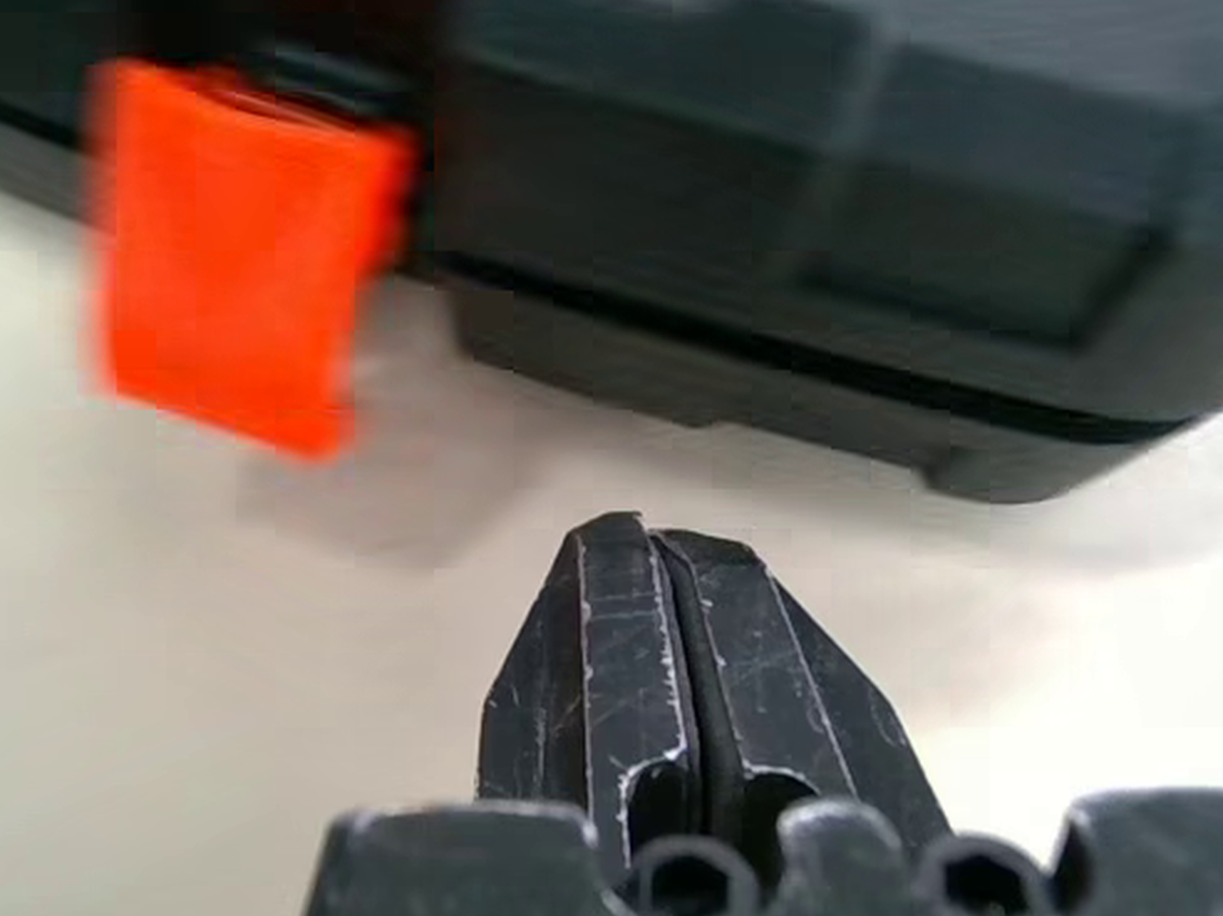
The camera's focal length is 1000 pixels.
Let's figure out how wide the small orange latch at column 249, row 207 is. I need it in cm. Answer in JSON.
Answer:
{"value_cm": 2.9}
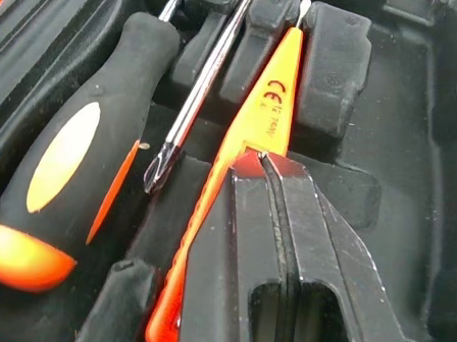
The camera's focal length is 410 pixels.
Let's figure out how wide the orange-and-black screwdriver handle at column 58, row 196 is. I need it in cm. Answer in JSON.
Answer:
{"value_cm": 2.2}
